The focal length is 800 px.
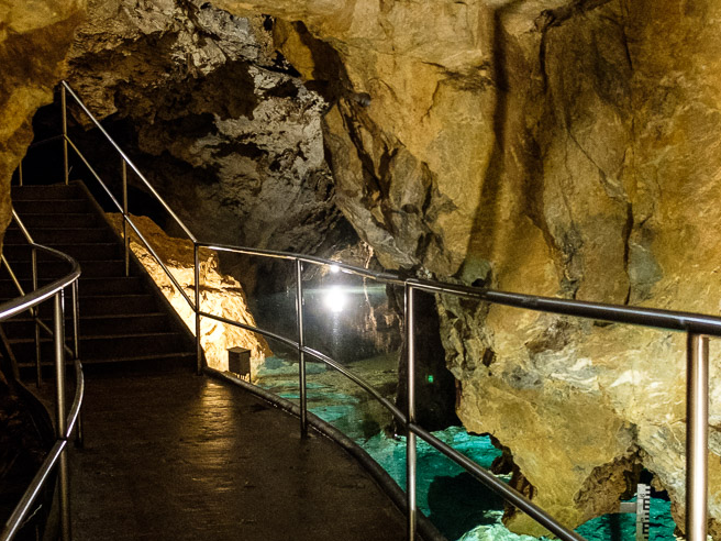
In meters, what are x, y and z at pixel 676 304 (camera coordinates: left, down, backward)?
(-2.44, 0.26, -6.11)

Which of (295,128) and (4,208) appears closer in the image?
(4,208)

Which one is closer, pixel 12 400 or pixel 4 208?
pixel 4 208

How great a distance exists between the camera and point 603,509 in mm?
9902

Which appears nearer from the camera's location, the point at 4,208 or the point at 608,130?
the point at 4,208

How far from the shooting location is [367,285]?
55.2 ft

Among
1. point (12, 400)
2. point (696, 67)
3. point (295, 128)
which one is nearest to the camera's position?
point (696, 67)

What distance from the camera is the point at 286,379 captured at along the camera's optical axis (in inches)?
514

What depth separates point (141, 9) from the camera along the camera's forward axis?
32.7 ft

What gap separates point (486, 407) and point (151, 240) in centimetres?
448

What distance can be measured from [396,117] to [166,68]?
464cm

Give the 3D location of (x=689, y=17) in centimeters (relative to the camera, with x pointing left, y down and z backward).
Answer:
(-213, -163, -528)

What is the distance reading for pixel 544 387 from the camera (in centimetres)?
818

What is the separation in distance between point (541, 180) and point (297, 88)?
5.54 metres

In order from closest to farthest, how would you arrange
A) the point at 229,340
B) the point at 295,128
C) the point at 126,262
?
the point at 126,262 → the point at 229,340 → the point at 295,128

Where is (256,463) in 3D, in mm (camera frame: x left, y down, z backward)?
(500, 932, -3805)

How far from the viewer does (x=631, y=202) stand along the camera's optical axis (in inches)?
240

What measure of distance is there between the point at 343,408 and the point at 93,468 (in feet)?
27.6

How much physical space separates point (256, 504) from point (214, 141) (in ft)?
29.2

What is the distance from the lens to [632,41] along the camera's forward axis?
560 cm

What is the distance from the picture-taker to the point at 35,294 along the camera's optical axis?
2.35 m

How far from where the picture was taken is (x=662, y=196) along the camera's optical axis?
19.2 feet

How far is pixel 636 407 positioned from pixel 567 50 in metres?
3.32
